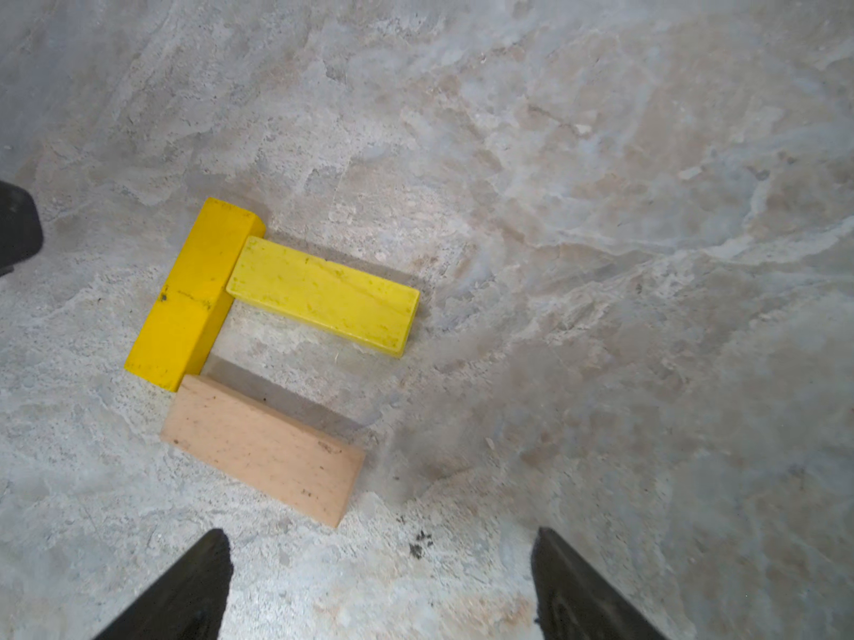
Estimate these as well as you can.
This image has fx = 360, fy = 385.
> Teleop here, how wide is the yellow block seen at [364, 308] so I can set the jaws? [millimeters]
Close to 30 mm.
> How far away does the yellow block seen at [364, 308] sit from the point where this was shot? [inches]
7 in from the camera.
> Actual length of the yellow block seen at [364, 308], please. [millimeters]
Somewhere around 91 mm.
